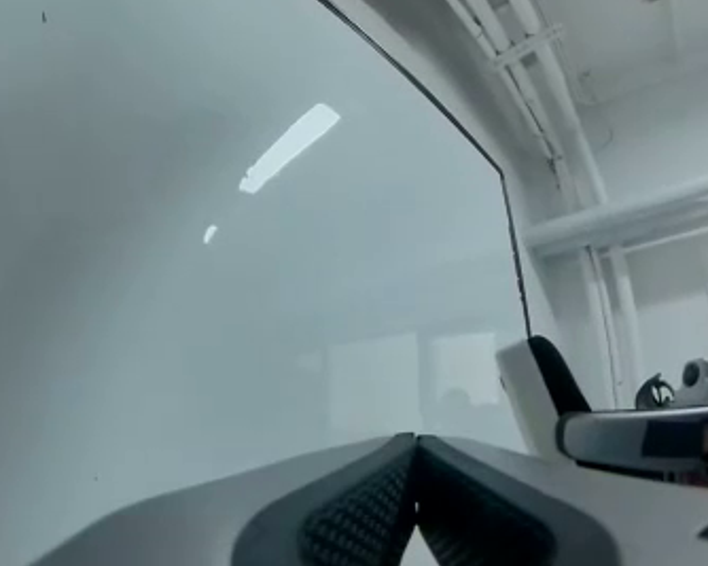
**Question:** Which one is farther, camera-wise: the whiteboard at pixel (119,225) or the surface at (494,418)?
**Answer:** the surface at (494,418)

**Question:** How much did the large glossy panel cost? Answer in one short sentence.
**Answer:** I can't tell from the photo how much the panel cost.

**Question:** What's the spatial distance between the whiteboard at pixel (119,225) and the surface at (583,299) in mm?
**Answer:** 2408 mm

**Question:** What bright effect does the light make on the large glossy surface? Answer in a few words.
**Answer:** White glare and reflections

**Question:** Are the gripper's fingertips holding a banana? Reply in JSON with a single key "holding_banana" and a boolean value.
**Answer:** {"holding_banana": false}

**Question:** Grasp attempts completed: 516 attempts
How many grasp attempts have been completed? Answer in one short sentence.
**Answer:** 516 grasp attempts have been completed.

